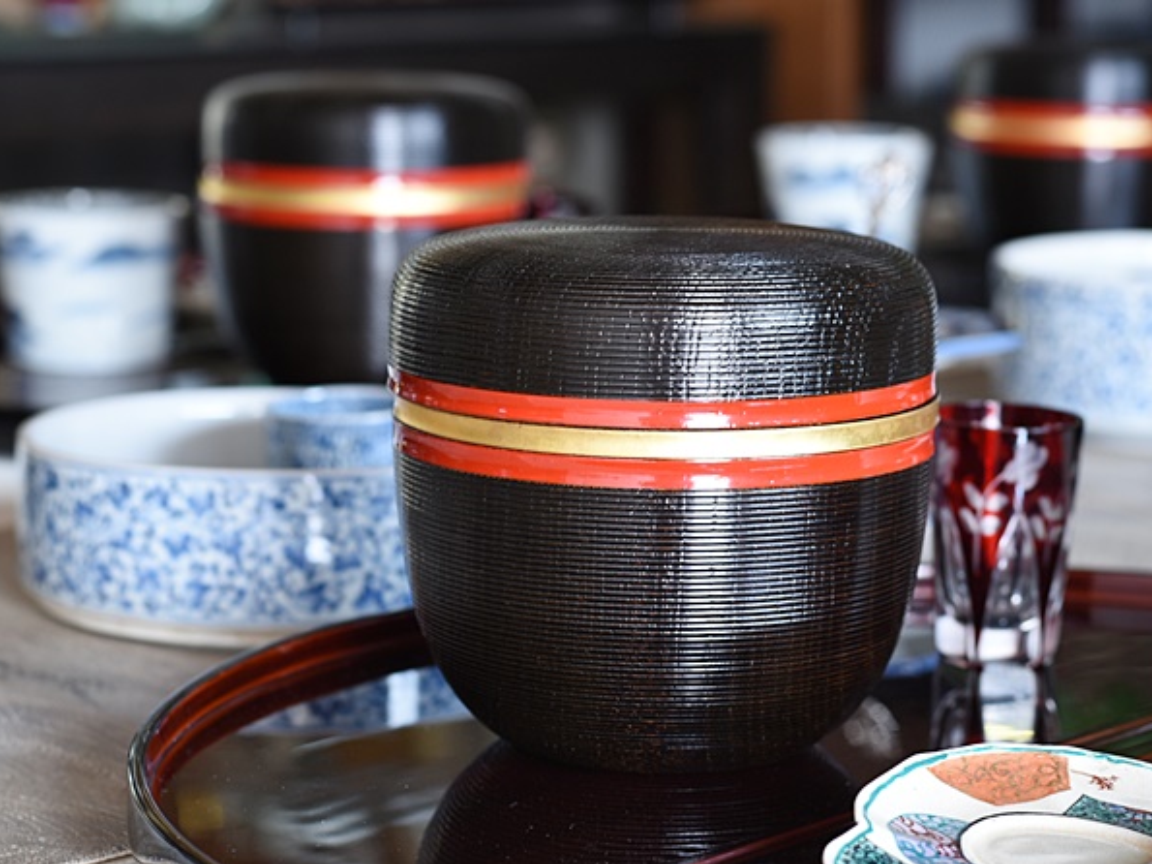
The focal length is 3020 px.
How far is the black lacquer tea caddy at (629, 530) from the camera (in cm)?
70.6
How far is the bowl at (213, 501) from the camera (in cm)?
89.5
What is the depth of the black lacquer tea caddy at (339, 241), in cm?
118.2
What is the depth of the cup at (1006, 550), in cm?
79.2
